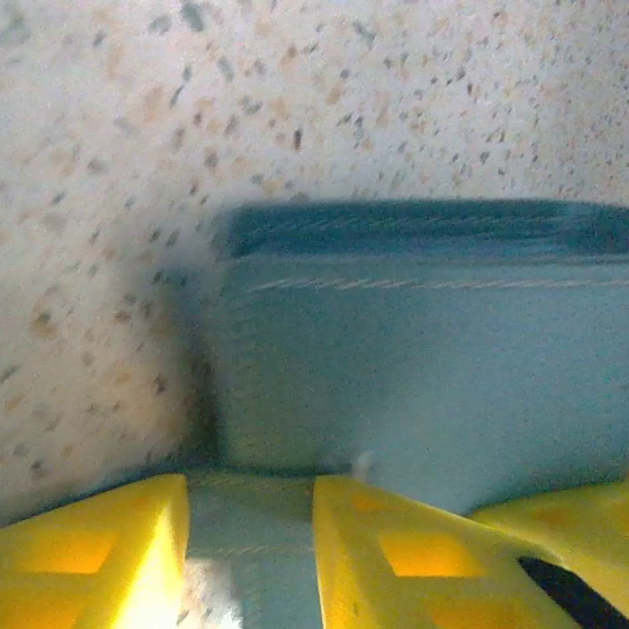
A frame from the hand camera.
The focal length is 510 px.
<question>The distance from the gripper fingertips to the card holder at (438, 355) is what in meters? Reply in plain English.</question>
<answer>Around 0.042 m, I'd say.</answer>
